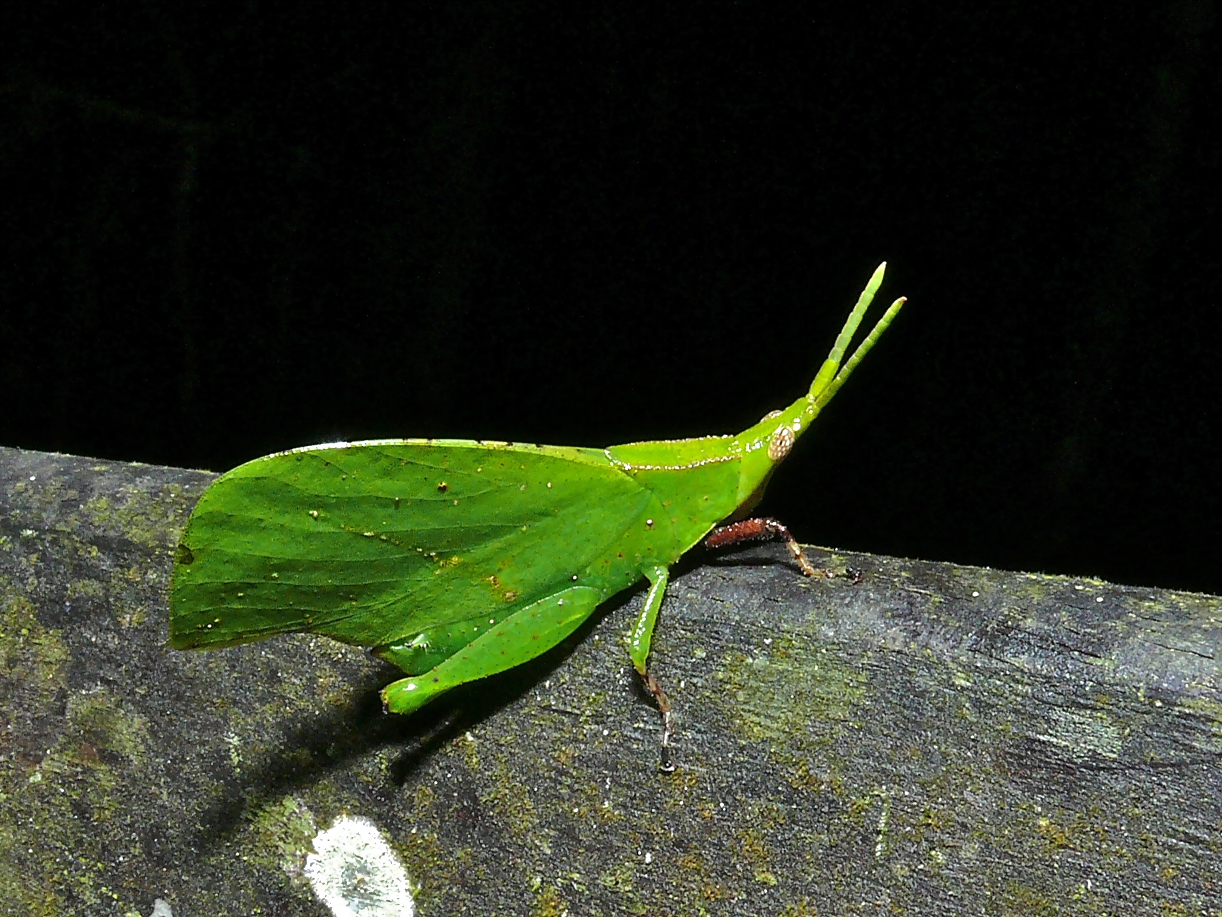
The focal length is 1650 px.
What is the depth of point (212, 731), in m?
0.12
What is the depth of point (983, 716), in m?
0.10
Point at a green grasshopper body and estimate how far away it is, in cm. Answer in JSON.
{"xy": [469, 541], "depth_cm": 10.9}
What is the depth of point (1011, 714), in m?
0.10
